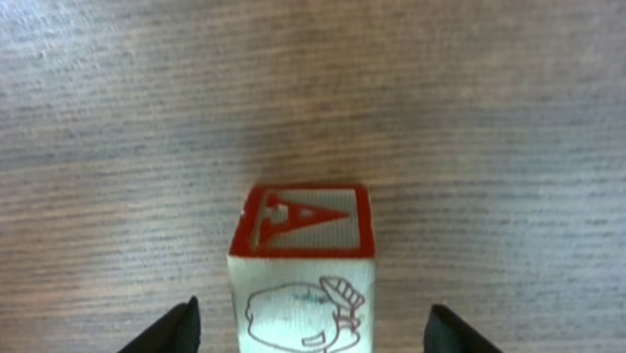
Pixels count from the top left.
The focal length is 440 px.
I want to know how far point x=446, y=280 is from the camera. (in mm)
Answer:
125mm.
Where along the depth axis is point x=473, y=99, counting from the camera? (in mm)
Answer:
100mm.
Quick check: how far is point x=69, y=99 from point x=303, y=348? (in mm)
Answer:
80mm.
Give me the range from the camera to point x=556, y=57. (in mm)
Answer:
95mm.
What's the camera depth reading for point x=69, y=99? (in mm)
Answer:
104mm.
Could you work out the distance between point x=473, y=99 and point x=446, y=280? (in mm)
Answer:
54mm.
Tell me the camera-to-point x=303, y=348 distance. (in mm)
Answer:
92mm.
